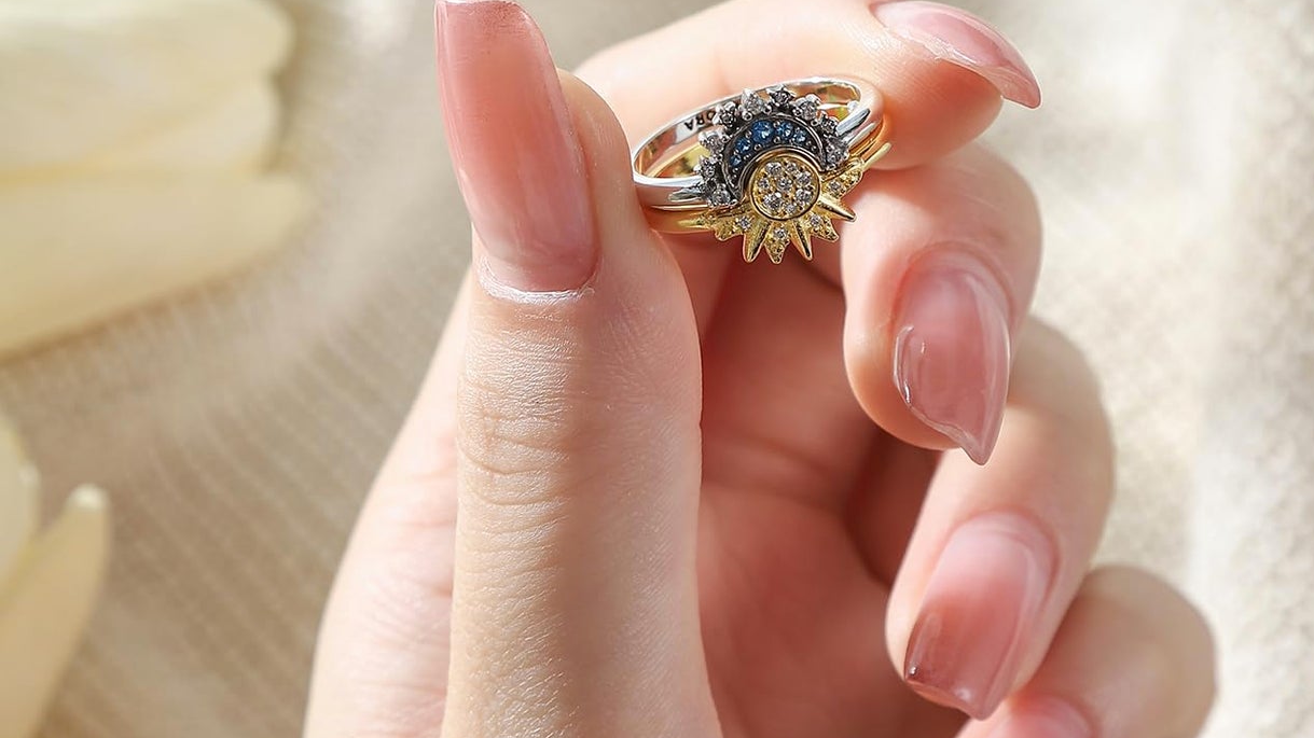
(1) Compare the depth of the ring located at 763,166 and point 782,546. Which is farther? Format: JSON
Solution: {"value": "point 782,546"}
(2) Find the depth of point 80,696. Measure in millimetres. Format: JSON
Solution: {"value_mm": 282}
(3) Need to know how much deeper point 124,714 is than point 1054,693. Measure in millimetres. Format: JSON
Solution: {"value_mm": 52}
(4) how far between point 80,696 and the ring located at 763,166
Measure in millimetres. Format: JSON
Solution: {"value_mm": 133}
